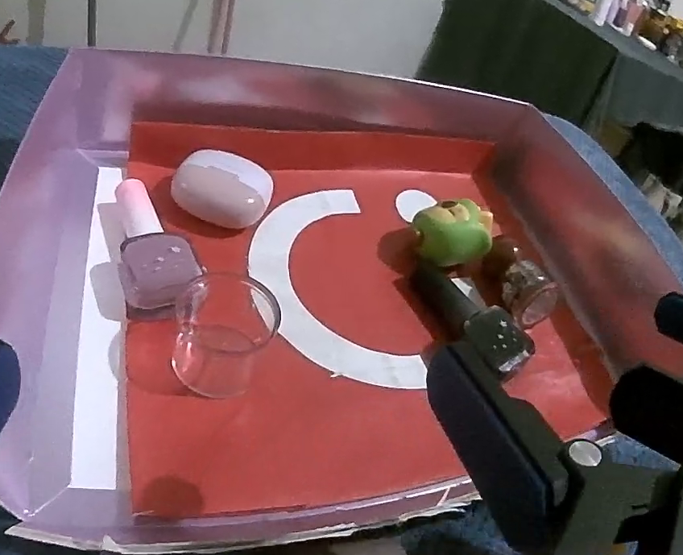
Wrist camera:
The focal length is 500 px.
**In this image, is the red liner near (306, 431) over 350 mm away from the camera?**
No

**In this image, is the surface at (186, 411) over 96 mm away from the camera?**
Yes

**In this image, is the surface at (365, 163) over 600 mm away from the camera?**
No

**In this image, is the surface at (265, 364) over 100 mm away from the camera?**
Yes

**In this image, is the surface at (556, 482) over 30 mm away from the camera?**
Yes

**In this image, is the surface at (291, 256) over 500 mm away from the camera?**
No

